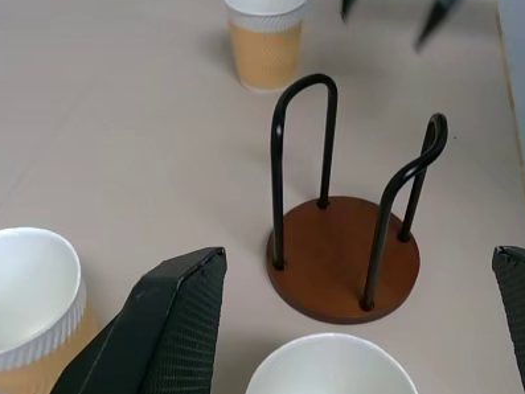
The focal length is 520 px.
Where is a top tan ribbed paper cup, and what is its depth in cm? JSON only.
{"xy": [258, 44], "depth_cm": 44.0}
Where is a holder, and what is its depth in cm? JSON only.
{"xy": [320, 246], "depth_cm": 35.2}
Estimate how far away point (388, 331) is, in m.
0.326
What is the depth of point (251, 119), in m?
0.449
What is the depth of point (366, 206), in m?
0.378
